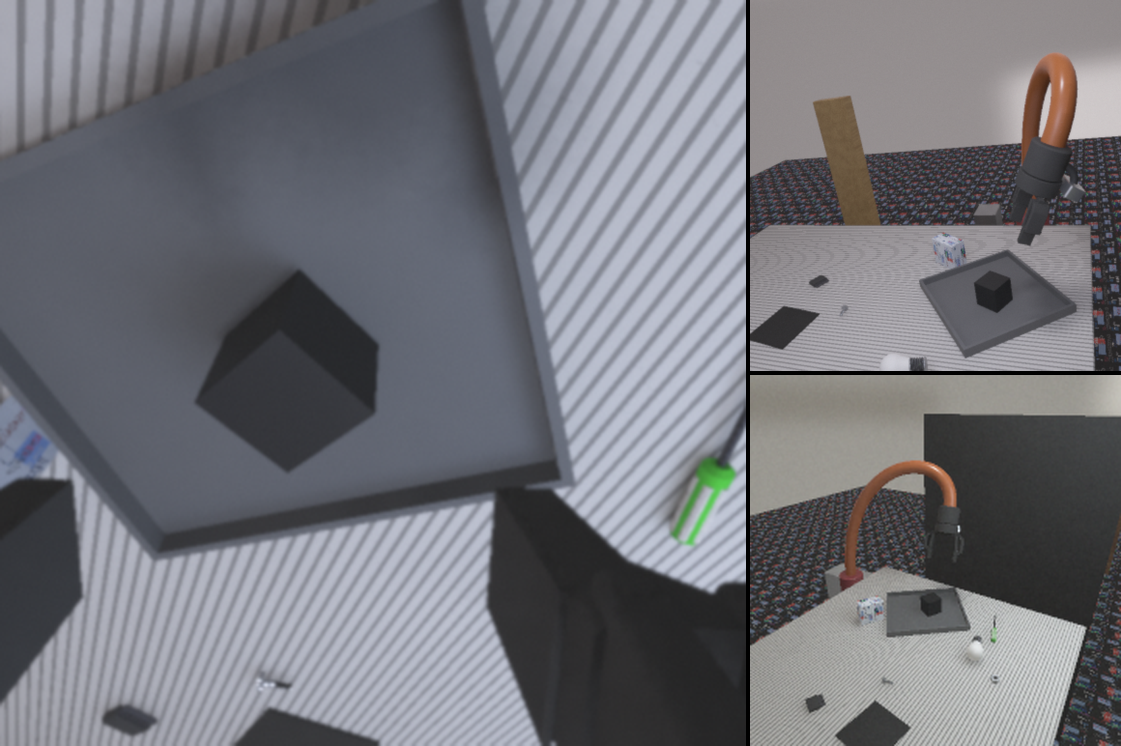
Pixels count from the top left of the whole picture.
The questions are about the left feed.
The screwdriver at <718, 469>, left or right of the fingertips, and how much?
=> Close to 0.189 meters right.
How far in the gripper's pointing direction does the block at <293, 375> lie beyond the fingertips?
=> About 0.116 meters, forward only.
What up/down adjustment of the end effector, in its own frame, centers it on the block at <293, 375>?
=> 0.004 meters up relative to the gripper axis.
What is the distance between the camera and the screwdriver at <718, 469>?
=> About 0.275 meters.
